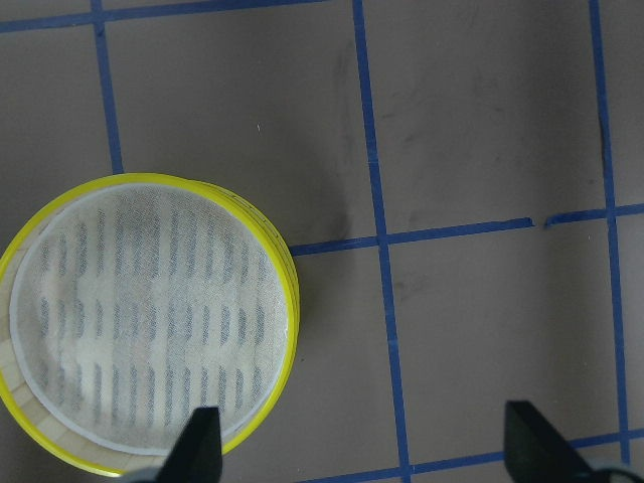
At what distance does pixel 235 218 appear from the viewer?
35.8cm

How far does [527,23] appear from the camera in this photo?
45.2 cm

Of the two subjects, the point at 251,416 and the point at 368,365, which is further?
the point at 368,365

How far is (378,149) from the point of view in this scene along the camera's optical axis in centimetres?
45.1

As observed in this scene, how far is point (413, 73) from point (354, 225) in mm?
157

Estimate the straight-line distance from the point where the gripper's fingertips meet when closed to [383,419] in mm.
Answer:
336

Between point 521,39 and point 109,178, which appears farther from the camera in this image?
point 521,39

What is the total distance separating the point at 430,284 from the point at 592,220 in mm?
177

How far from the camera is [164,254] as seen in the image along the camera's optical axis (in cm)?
35.9

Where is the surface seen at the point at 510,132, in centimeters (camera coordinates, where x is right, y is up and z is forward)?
(18.0, 10.5, 45.8)

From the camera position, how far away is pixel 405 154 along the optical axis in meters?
0.453

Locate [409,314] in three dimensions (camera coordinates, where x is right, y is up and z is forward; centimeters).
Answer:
(8.1, -7.6, 46.4)

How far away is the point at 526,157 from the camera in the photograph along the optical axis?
1.511 feet

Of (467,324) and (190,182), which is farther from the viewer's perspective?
(467,324)

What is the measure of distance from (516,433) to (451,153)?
0.354 meters

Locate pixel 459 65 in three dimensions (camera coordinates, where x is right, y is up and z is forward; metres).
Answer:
(0.127, 0.167, 0.450)

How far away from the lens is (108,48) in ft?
1.405

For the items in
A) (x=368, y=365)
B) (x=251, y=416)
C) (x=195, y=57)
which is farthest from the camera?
(x=368, y=365)

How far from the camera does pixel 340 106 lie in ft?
1.461

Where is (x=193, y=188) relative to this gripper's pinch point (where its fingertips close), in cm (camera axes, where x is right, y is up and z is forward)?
(-10.4, 9.5, 16.3)

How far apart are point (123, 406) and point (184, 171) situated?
211 mm

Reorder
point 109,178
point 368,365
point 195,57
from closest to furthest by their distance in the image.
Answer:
point 109,178
point 195,57
point 368,365

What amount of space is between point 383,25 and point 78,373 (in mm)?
403

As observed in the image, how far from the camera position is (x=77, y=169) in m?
0.434

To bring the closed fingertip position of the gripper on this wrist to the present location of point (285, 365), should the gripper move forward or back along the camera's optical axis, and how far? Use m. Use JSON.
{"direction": "forward", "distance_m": 0.173}

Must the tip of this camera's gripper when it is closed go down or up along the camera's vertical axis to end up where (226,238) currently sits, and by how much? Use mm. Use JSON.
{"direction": "up", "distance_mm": 60}

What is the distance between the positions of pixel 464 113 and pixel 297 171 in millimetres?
173
